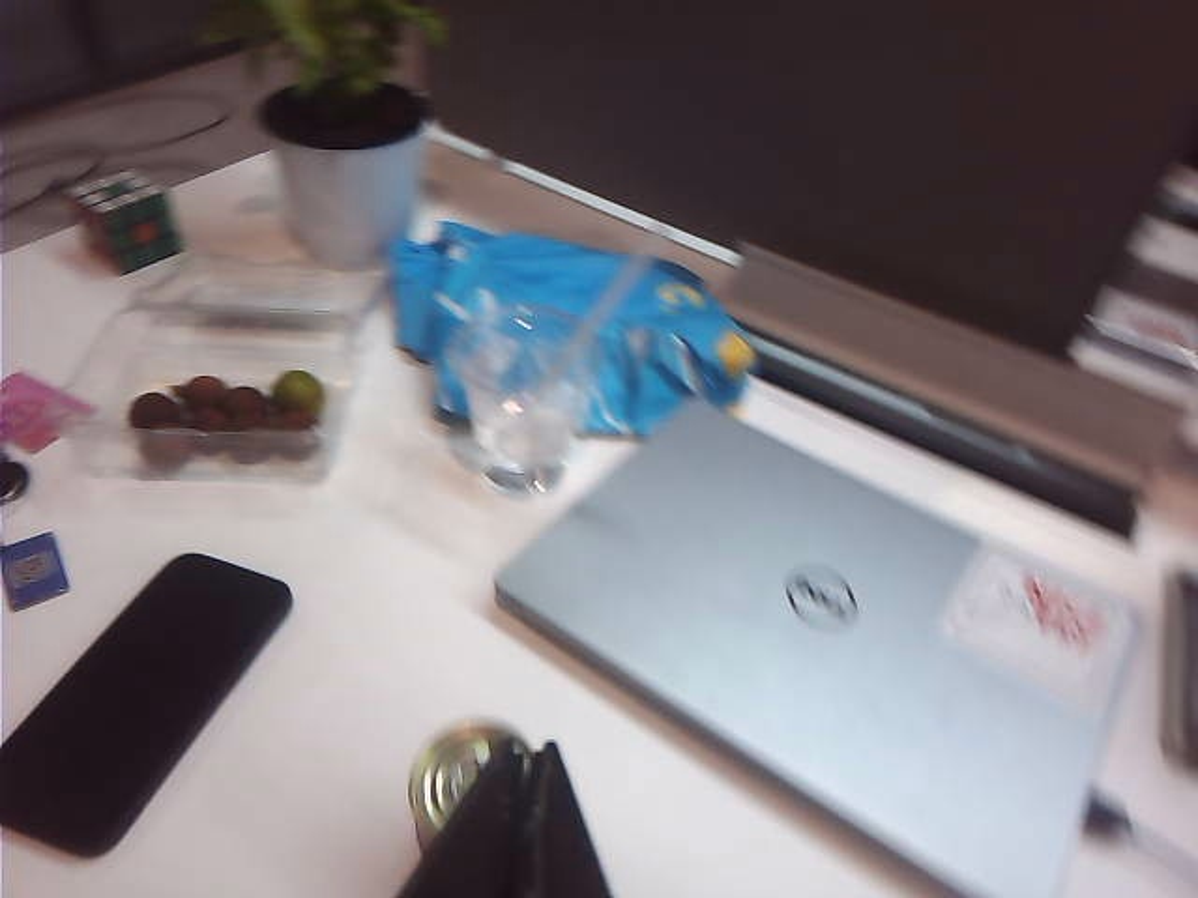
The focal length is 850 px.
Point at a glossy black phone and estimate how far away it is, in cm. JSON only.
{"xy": [94, 753], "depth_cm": 41.8}
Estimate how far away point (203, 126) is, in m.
2.880
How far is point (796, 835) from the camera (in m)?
0.422
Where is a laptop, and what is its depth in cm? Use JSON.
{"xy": [912, 672], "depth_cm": 47.0}
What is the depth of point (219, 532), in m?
0.537
